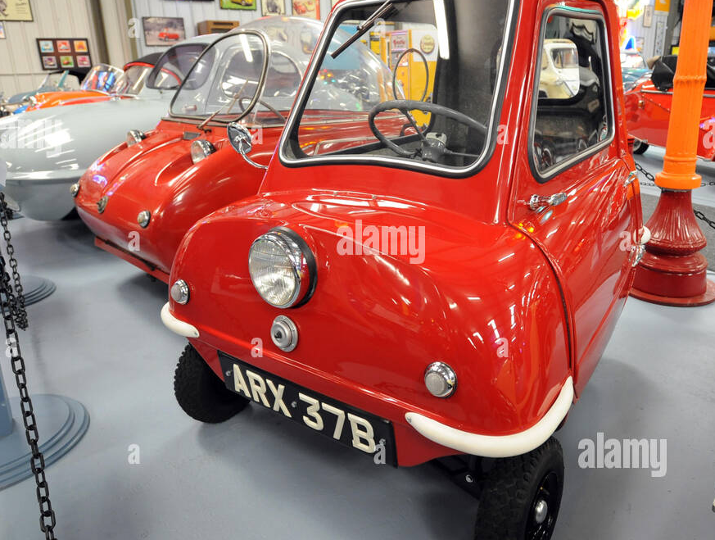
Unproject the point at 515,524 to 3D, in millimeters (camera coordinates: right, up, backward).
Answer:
(435, -700, -1514)

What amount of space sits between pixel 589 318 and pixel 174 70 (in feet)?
17.0

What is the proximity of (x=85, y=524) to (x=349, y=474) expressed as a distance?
91 centimetres

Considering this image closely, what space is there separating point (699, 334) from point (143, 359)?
3029mm

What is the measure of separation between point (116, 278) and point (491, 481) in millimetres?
3361

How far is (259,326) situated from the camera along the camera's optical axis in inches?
68.6

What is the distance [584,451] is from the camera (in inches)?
86.4

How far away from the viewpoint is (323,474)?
211cm

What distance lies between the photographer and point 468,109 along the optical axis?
217cm

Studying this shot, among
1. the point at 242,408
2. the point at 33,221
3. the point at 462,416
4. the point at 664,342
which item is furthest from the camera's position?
the point at 33,221

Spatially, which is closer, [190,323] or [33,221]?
[190,323]

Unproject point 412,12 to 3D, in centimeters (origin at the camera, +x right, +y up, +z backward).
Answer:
(21, 95, -210)

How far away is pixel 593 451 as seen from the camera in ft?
7.21

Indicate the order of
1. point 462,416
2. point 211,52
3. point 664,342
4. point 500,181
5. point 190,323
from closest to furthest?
point 462,416 → point 500,181 → point 190,323 → point 664,342 → point 211,52

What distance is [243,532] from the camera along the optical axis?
1.86 metres

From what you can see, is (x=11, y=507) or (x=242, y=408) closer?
(x=11, y=507)

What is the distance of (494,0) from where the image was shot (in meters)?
2.03

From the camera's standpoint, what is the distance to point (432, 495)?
78.3 inches

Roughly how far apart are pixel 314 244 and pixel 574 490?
4.35 ft

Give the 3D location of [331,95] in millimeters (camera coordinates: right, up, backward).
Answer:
(-125, 856, -2791)

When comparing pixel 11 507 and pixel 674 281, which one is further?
pixel 674 281

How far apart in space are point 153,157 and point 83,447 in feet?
6.27

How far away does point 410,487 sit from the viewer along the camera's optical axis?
80.0 inches
